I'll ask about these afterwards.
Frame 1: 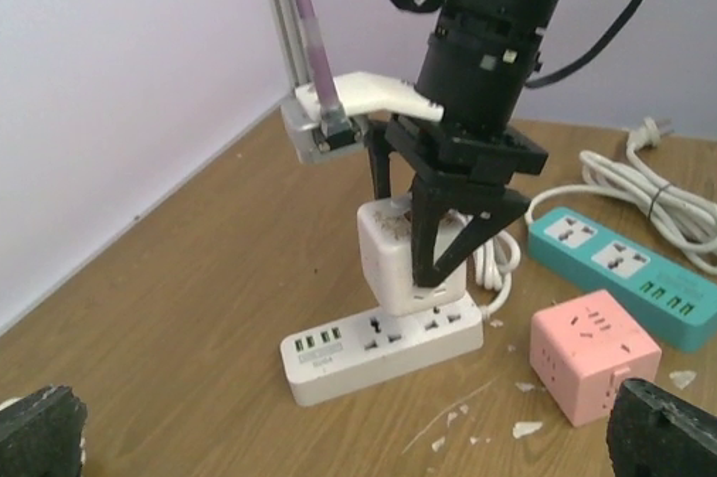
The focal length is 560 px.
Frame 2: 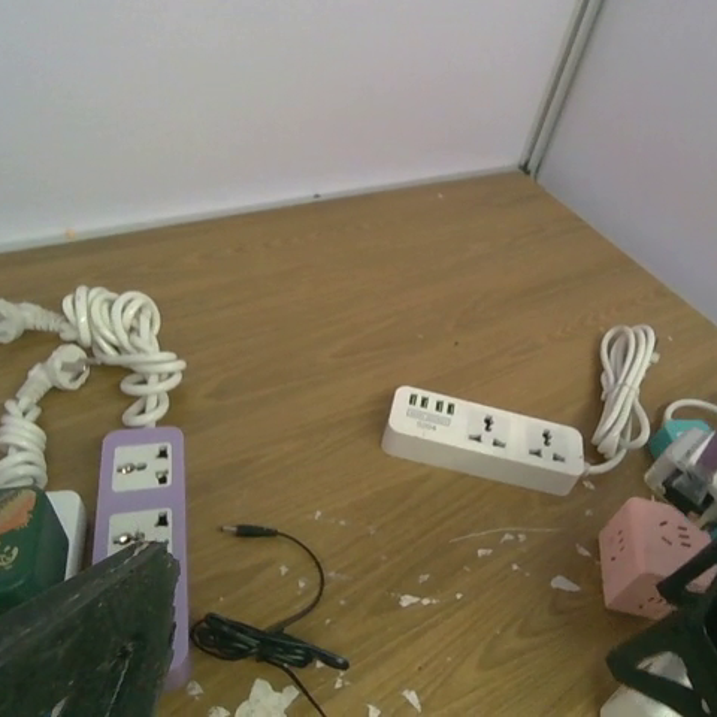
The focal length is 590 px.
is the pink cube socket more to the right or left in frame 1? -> Right
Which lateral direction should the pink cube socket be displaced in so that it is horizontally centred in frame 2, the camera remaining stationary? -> Left
